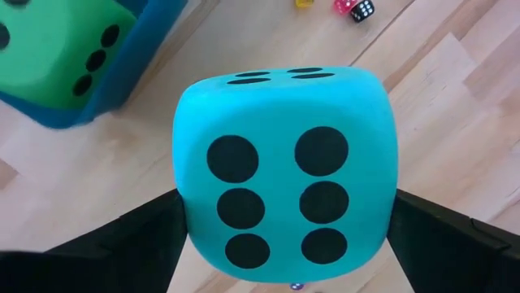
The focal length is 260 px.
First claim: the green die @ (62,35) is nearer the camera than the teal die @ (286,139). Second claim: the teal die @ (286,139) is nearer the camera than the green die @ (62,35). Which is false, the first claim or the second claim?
The first claim.
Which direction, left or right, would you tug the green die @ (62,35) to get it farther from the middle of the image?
Left.
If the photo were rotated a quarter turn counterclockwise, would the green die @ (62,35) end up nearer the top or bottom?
Bottom.
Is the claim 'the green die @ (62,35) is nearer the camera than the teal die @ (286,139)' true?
No.
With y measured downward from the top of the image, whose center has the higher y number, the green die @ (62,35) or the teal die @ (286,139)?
The teal die.
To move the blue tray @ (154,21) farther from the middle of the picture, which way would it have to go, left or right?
Left.
